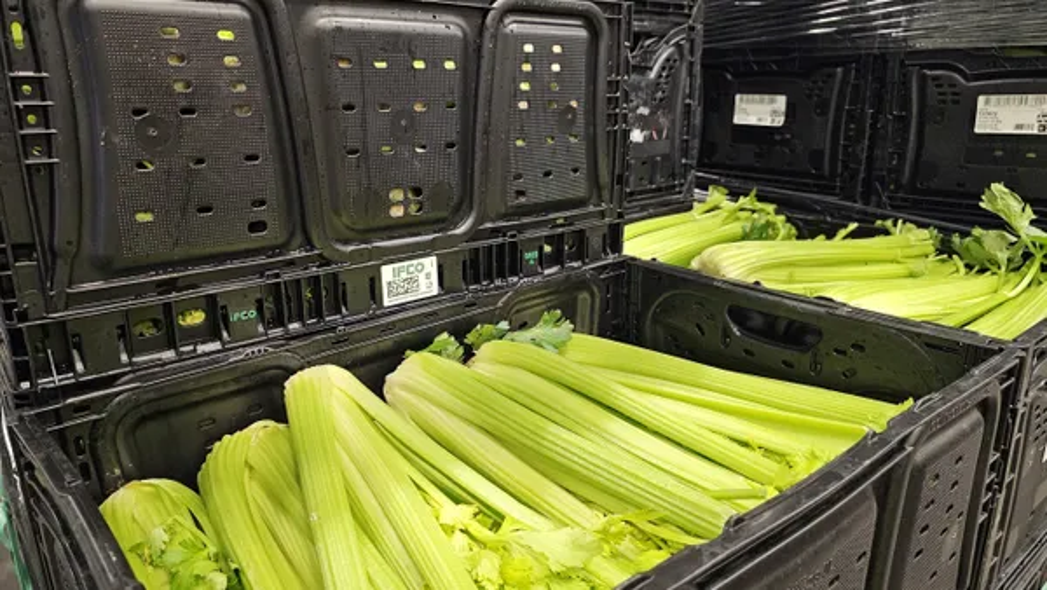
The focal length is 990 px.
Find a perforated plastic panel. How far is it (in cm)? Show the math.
Position in the image: (391, 117)
Endpoints: (386, 13), (396, 234)
Apparent size = √((396 − 386)² + (234 − 13)²) = 221 px
True size ≈ 19.0 cm
Distance from the camera = focal length × true size ÷ apparent size = 990 × 19.0 ÷ 221 = 85.1 cm
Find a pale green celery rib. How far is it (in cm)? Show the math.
Position in the image: (557, 442)
Endpoints: (400, 365), (721, 522)
Apparent size = √((721 − 400)² + (522 − 365)²) = 357 px
True size ≈ 28.4 cm
Distance from the camera = focal length × true size ÷ apparent size = 990 × 28.4 ÷ 357 = 78.8 cm
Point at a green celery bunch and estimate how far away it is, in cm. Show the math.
Position in the image: (705, 227)
Endpoints: (625, 243), (784, 217)
Apparent size = √((784 − 625)² + (243 − 217)²) = 161 px
True size ≈ 21.3 cm
Distance from the camera = focal length × true size ÷ apparent size = 990 × 21.3 ÷ 161 = 131.0 cm
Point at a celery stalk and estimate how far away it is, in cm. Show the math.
Position in the image: (732, 383)
Endpoints: (564, 348), (896, 414)
Apparent size = √((896 − 564)² + (414 − 348)²) = 338 px
True size ≈ 30.1 cm
Distance from the camera = focal length × true size ÷ apparent size = 990 × 30.1 ÷ 338 = 88.2 cm
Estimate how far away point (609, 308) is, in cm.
107.8
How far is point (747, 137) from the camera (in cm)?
156.2
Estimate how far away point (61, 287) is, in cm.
70.5
